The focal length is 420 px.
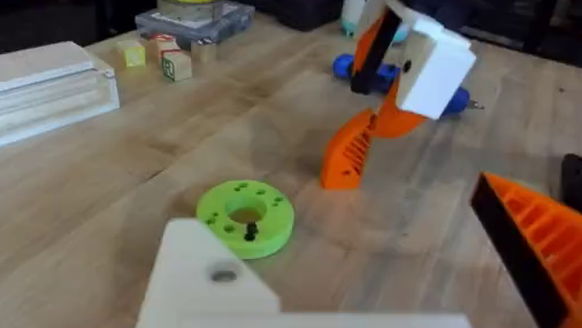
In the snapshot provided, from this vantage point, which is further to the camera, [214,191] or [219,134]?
[219,134]

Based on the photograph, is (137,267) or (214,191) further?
(214,191)

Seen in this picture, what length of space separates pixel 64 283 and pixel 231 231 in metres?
0.134

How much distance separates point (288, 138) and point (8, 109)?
1.026ft

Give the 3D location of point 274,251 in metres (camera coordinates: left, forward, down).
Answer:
(0.014, 0.360, 0.075)

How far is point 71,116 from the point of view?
0.487 meters

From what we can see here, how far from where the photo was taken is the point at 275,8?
0.838 meters

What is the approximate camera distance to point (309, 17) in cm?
81.1

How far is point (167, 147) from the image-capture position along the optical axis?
471 millimetres

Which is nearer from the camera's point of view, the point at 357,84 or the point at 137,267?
the point at 137,267

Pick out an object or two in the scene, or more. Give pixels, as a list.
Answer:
- holder (216, 234)

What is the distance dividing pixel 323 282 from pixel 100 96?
0.358m

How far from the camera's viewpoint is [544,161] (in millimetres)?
539

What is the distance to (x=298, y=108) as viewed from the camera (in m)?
0.578

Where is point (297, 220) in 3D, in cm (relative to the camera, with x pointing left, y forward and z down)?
(-0.6, 40.2, 5.4)

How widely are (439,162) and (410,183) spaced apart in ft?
0.218

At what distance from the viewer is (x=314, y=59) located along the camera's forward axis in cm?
72.2

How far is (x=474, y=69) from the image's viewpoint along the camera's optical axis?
761 mm
